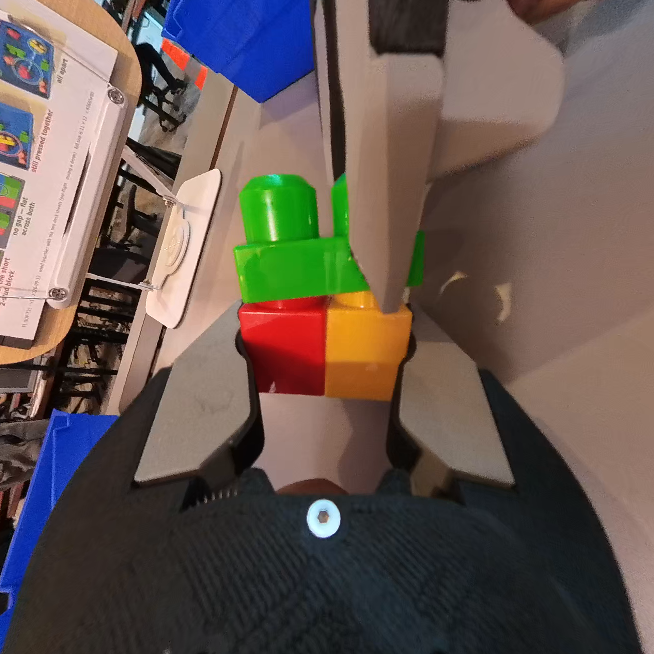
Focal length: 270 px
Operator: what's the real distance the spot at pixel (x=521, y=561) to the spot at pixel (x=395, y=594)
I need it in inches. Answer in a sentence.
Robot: The spot at pixel (x=521, y=561) and the spot at pixel (x=395, y=594) are 0.9 inches apart.
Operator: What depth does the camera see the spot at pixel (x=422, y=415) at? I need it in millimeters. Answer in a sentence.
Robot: The distance between the lens and the spot at pixel (x=422, y=415) is 74 millimeters.
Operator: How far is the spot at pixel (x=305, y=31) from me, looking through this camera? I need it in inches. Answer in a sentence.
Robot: Seen from the camera, the spot at pixel (x=305, y=31) lies at a depth of 8.9 inches.
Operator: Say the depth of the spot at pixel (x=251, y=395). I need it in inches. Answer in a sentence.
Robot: From where the picture was taken, the spot at pixel (x=251, y=395) is about 3.1 inches away.
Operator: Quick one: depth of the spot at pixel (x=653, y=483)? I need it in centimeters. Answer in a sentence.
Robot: Looking through the camera, the spot at pixel (x=653, y=483) is about 8.7 centimeters away.
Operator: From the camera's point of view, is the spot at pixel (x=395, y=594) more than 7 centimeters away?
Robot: no
